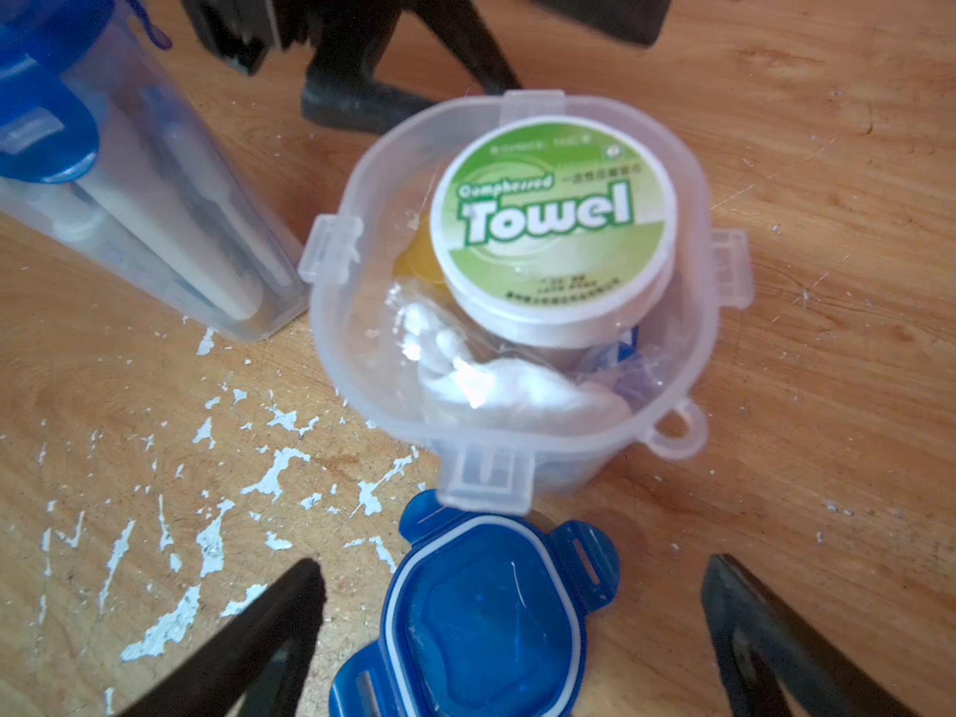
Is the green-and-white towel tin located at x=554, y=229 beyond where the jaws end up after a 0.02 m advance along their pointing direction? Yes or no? yes
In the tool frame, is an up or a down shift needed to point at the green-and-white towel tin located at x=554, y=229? up
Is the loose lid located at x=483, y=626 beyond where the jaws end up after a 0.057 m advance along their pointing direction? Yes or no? no
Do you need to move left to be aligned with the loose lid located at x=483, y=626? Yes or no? yes
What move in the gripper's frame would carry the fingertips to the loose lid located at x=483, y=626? left by 0.014 m, down by 0.078 m and forward by 0.036 m
